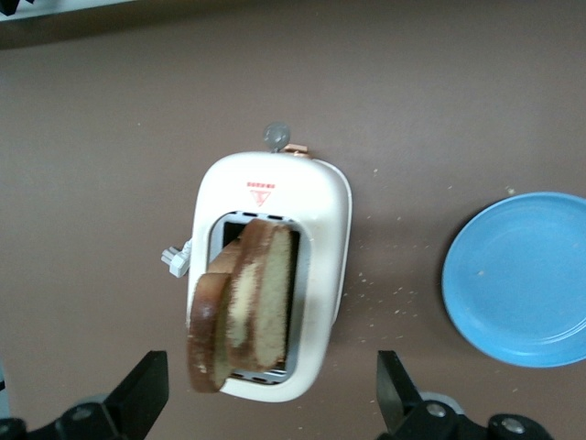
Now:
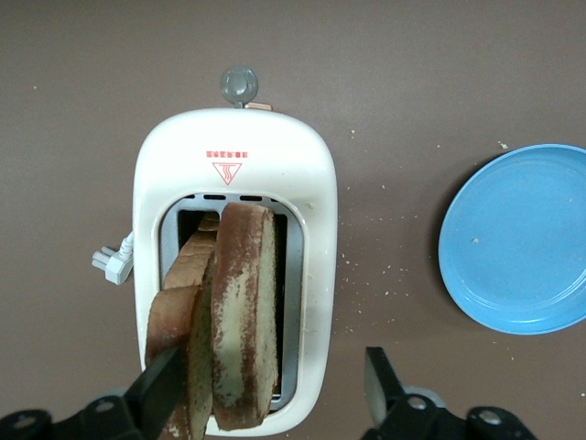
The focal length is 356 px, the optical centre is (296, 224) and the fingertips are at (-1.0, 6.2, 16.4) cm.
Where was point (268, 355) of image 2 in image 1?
[274, 331]
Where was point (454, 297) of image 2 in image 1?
[457, 323]
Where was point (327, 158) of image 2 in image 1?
[335, 192]
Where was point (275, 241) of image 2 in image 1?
[291, 250]
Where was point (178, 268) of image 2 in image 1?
[218, 260]
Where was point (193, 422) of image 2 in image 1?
[216, 367]
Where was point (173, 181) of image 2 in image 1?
[223, 202]
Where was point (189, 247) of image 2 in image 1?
[228, 248]
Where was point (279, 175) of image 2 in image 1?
[296, 202]
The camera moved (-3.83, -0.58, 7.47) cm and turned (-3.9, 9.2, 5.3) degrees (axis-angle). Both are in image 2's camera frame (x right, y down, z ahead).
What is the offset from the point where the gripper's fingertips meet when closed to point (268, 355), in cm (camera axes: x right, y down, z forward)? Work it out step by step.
Same point in image 1: (274, 331)
Lens distortion: small
Corrected for the turn = (274, 331) rotated by (3.9, -9.2, -5.3) degrees = (226, 311)
Parallax in y = 311 − 355 = -44 px
Pixels from centre = 311 − 224 = 87 px
Depth = (focal length × move down − pixels from centre × move ahead) ÷ parallax = (356 × (-0.58) − 87 × 7.47) ÷ (-44) = (-206.48 − 649.89) ÷ (-44) = -856.37 ÷ (-44) = 19.5 cm
Right of the camera = (x − centre x) × depth ÷ focal length = (268 − 296) × 19.5 ÷ 356 = -1.5 cm
Down from the camera = (y − centre y) × depth ÷ focal length = (355 − 224) × 19.5 ÷ 356 = 7.2 cm
Offset = (right, down, depth) − fingertips = (-1.5, 7.2, 19.5) − (-1.0, 6.2, 16.4) = (-0.5, 1.0, 3.1) cm
Between the fingers? no
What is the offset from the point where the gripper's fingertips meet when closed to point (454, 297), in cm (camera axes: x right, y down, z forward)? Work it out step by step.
Same point in image 1: (457, 323)
Lens distortion: small
Corrected for the turn = (457, 323) rotated by (3.9, -9.2, -5.3) degrees = (397, 281)
Parallax in x = 397 − 454 = -57 px
Pixels from centre = 397 − 296 = 101 px
Depth = (focal length × move right − pixels from centre × move ahead) ÷ parallax = (356 × (-3.83) − 101 × 7.47) ÷ (-57) = (-1363.48 − 754.47) ÷ (-57) = -2117.95 ÷ (-57) = 37.2 cm
Right of the camera ≈ 16.7 cm
Down from the camera ≈ 7.7 cm
Offset = (right, down, depth) − fingertips = (16.7, 7.7, 37.2) − (-1.0, 6.2, 16.4) = (17.7, 1.5, 20.8) cm
Between the fingers? no
